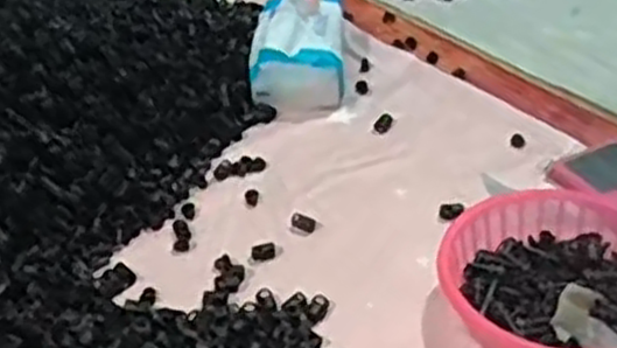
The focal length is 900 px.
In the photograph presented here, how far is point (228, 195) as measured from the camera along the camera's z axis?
2.602ft

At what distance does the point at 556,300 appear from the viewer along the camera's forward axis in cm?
64.4

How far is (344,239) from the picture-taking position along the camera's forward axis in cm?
74.9

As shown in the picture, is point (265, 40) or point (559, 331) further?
point (265, 40)

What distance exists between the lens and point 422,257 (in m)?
0.73

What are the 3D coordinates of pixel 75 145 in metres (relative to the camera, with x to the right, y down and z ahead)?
(-0.203, -0.025, 0.770)

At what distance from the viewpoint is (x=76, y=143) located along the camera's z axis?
0.77 meters

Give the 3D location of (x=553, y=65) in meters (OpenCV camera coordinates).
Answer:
(0.255, -0.113, 0.952)

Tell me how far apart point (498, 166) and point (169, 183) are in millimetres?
293

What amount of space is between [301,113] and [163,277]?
255 millimetres

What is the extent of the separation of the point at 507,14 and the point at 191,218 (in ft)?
1.62

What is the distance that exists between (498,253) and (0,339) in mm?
368

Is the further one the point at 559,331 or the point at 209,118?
the point at 209,118

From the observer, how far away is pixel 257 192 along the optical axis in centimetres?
78.9

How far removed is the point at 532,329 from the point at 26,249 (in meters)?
0.38

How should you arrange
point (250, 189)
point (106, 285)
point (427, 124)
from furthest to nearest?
1. point (427, 124)
2. point (250, 189)
3. point (106, 285)

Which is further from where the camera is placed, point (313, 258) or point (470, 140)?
point (470, 140)

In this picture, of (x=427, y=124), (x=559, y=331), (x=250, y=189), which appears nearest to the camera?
(x=559, y=331)

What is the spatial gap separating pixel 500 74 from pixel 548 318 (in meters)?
0.37

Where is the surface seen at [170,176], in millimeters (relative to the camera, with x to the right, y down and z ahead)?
(-123, 3, 795)

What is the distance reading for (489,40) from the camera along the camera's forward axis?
100.3 centimetres

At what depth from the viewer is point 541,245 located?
71.0 centimetres

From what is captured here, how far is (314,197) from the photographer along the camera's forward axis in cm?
78.8
